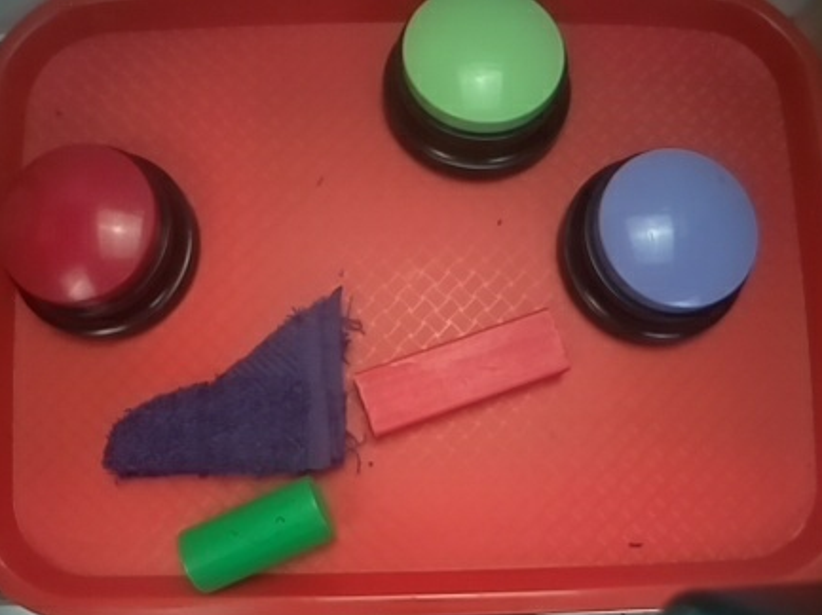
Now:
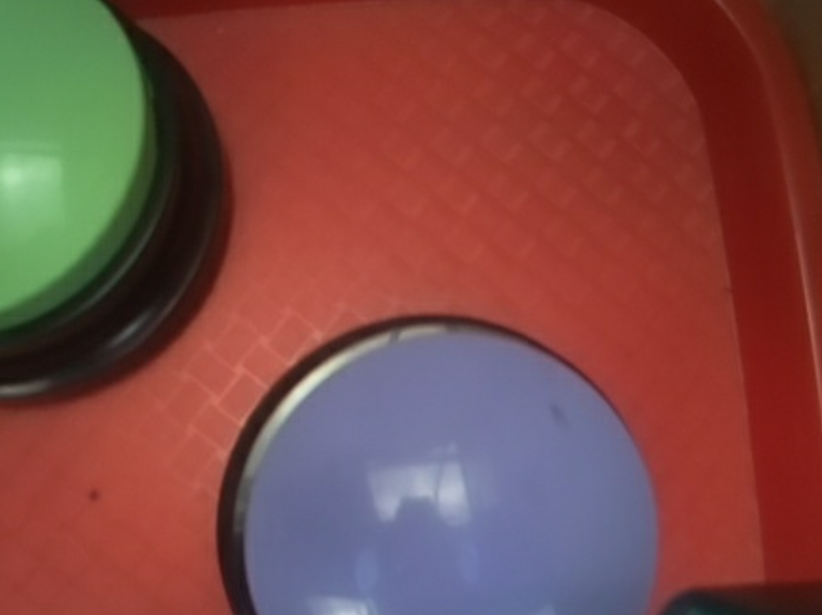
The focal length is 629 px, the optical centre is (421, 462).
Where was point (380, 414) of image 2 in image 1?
[650, 174]
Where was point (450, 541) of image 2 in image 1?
[676, 223]
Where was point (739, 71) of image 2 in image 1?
[797, 70]
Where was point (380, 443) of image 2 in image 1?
[650, 184]
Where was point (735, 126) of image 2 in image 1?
[794, 95]
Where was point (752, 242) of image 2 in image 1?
[801, 146]
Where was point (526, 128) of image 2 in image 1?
[697, 88]
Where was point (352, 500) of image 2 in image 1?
[639, 203]
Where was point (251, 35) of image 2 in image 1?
[576, 35]
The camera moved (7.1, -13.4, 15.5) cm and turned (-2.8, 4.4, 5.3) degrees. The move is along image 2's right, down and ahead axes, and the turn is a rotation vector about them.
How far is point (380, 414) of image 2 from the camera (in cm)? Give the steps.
Match in image 1: (650, 174)
Lens distortion: small
Without the rotation = (650, 174) rotated by (2.8, -4.4, -5.3) degrees = (573, 125)
Disparity in y = 125 − 414 = -289 px
Pixels from centre = 125 − 462 = -337 px
Depth = (focal length × move down − pixels from centre × move ahead) ÷ disparity = (629 × (-13.4) − (-337) × 15.5) ÷ (-289) = (-8428.6 − (-5223.5)) ÷ (-289) = -3205.1 ÷ (-289) = 11.1 cm
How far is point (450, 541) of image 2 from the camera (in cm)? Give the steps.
Match in image 1: (676, 223)
Lens distortion: small
Without the rotation = (676, 223) rotated by (2.8, -4.4, -5.3) degrees = (602, 174)
Disparity in y = 174 − 541 = -367 px
Pixels from centre = 174 − 462 = -288 px
Depth = (focal length × move down − pixels from centre × move ahead) ÷ disparity = (629 × (-13.4) − (-288) × 15.5) ÷ (-367) = (-8428.6 − (-4464)) ÷ (-367) = -3964.6 ÷ (-367) = 10.8 cm
